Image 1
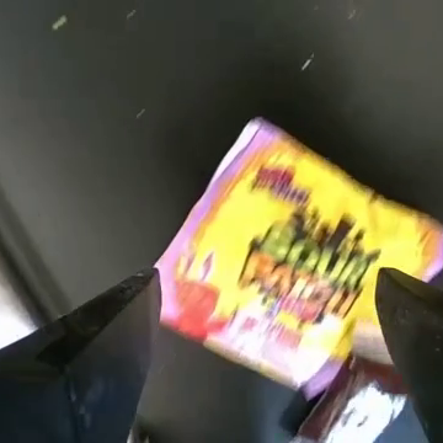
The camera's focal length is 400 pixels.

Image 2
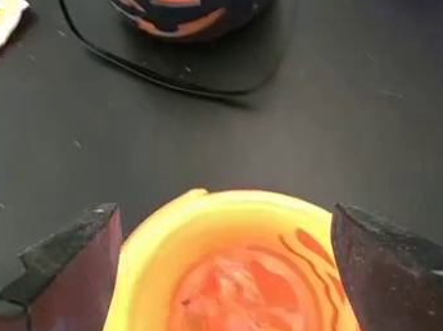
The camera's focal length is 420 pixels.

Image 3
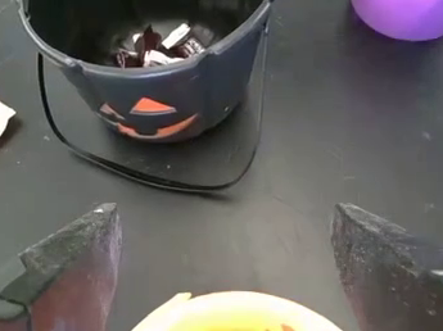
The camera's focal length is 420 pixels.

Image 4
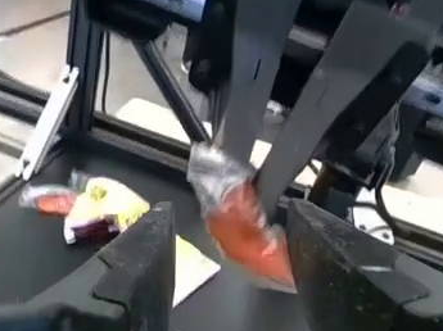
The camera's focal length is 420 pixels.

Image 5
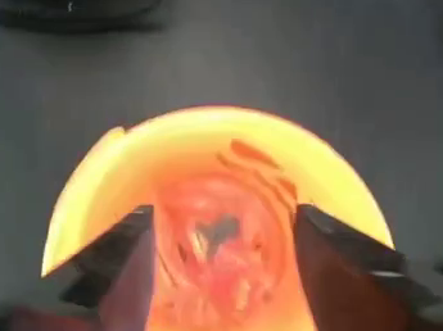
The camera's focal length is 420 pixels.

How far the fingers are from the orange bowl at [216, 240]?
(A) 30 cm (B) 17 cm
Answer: (B) 17 cm
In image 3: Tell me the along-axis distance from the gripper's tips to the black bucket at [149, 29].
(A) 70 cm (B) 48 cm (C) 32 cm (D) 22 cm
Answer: (C) 32 cm
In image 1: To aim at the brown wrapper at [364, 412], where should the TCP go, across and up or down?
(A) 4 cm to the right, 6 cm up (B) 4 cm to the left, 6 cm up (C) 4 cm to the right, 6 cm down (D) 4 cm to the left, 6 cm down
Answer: (C) 4 cm to the right, 6 cm down
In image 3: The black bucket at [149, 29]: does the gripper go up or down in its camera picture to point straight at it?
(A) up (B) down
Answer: (A) up
